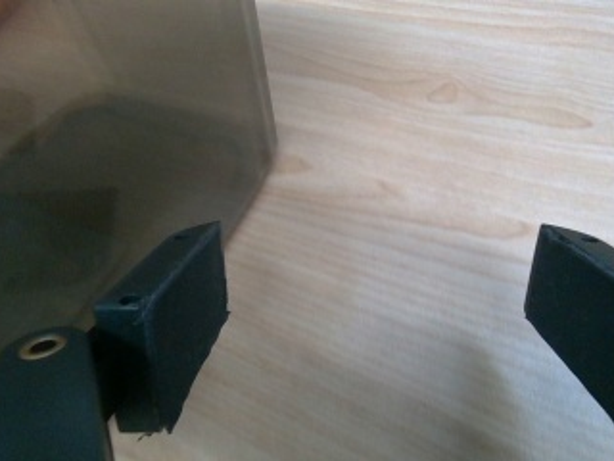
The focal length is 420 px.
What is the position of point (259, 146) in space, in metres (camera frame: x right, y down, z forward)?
(-0.019, -0.034, 0.171)

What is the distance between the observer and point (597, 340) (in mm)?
71

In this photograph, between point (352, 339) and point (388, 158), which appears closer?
point (352, 339)

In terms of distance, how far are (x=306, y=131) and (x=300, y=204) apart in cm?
3.9

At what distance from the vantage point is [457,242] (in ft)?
0.446

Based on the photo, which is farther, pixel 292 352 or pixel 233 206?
pixel 233 206

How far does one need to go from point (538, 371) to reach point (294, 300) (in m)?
0.073

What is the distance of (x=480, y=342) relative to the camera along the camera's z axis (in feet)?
0.383

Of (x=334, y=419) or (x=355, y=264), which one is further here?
(x=355, y=264)

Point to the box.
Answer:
[93,145]

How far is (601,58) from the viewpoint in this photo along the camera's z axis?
0.573 ft

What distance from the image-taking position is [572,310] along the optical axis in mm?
78

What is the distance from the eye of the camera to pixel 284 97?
7.55 inches

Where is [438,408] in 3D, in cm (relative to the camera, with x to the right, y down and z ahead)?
(3.5, 4.8, 10.9)

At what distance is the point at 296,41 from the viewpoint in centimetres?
21.5

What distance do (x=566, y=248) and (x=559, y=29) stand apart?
164 millimetres

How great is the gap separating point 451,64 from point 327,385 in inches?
5.97

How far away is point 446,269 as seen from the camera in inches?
5.16
